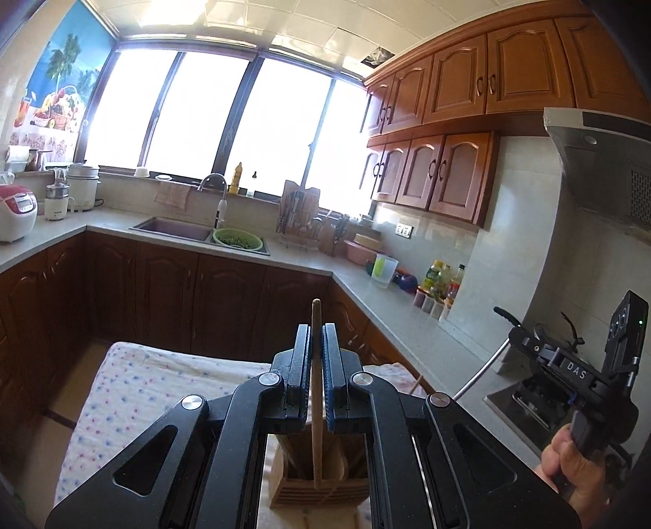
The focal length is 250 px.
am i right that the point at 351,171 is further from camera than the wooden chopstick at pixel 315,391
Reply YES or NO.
YES.

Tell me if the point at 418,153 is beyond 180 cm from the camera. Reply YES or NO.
NO.

